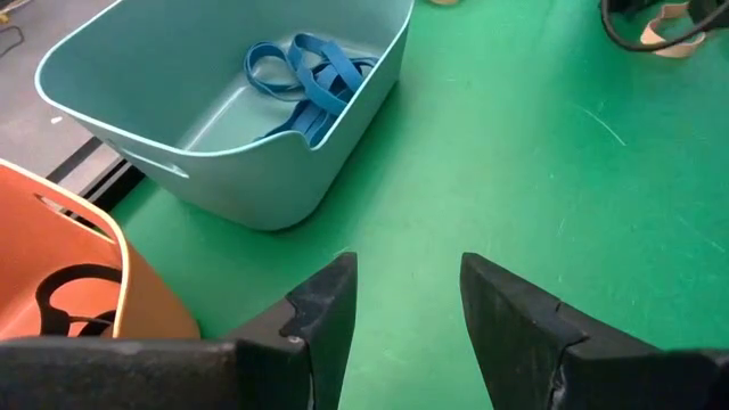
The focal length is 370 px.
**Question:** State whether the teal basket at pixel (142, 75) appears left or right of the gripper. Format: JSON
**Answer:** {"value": "left"}

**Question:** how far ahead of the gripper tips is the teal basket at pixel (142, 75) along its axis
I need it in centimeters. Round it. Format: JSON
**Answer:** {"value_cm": 21}

